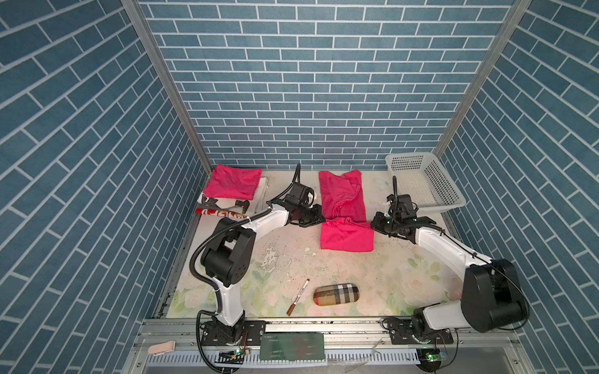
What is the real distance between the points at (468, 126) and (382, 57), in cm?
48.0
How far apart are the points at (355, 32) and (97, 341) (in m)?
1.182
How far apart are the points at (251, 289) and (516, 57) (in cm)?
120.5
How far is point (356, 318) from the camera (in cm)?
79.1
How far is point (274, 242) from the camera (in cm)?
96.7
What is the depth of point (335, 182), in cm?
114.8
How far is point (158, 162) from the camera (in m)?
0.854
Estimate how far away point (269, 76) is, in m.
0.889
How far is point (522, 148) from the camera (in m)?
0.725
